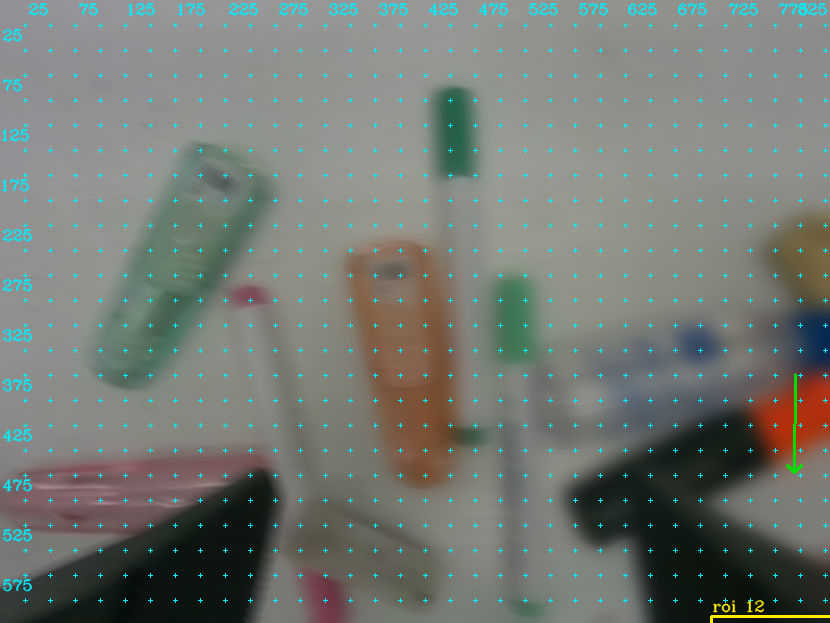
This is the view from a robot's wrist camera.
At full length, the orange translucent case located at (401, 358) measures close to 0.08 meters.
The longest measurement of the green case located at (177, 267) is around 0.09 meters.
